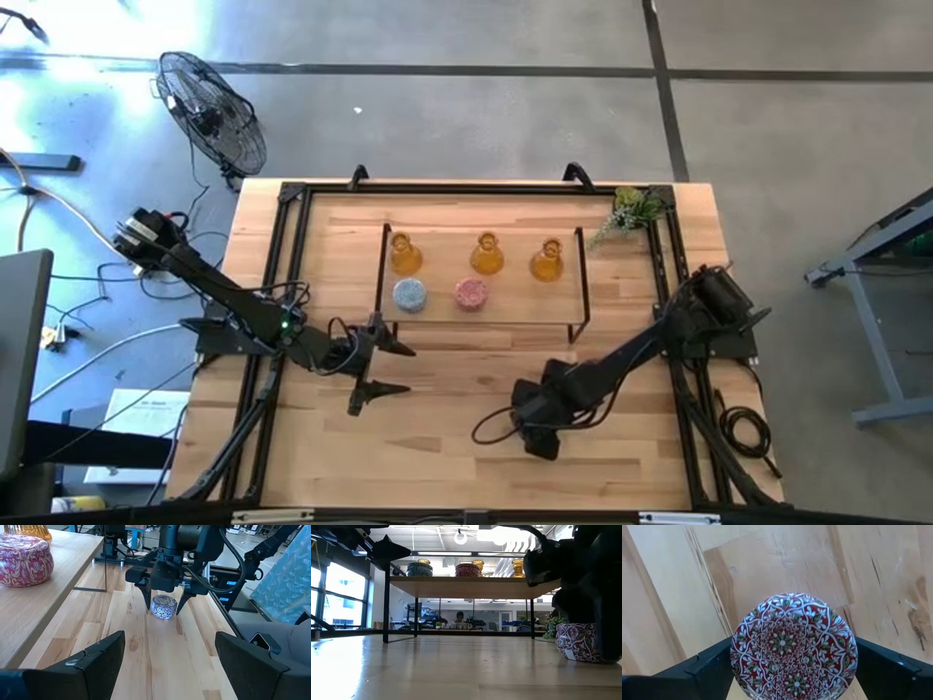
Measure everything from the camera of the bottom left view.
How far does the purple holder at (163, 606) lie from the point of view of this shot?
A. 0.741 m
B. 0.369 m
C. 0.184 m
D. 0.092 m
B
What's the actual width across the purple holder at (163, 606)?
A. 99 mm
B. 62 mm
B
